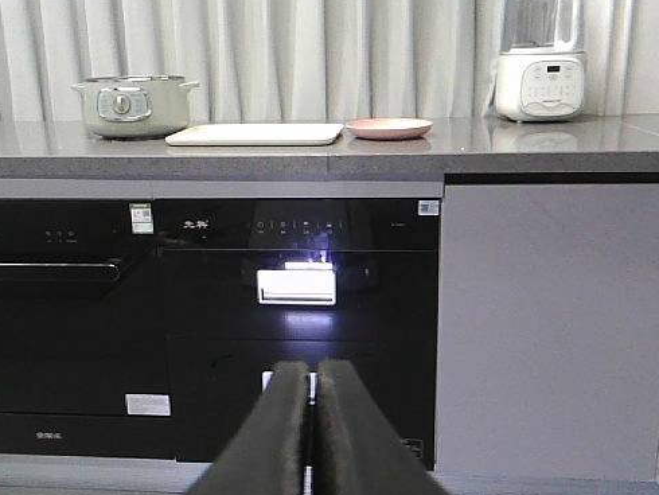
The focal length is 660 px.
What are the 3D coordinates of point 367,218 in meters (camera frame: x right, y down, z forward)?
(0.078, -0.058, 1.350)

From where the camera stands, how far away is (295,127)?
1.650 m

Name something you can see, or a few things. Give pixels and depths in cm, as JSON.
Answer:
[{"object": "white blender", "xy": [542, 49], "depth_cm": 165.6}]

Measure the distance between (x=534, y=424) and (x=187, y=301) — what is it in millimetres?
796

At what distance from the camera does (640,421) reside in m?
1.439

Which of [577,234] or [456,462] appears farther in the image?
[456,462]

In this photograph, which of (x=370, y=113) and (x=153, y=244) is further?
(x=370, y=113)

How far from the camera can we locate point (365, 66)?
1.858m

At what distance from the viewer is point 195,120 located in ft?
6.435

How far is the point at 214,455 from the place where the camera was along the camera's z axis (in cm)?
155.5

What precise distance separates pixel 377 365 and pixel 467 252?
12.50 inches

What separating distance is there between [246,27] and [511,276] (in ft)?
3.446

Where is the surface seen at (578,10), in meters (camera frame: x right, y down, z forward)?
(0.600, -0.572, 1.626)

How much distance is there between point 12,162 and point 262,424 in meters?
1.437

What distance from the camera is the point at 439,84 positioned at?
1885 mm

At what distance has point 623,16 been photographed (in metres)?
1.765

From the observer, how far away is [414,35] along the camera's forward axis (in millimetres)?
1835

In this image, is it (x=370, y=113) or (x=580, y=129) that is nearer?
(x=580, y=129)
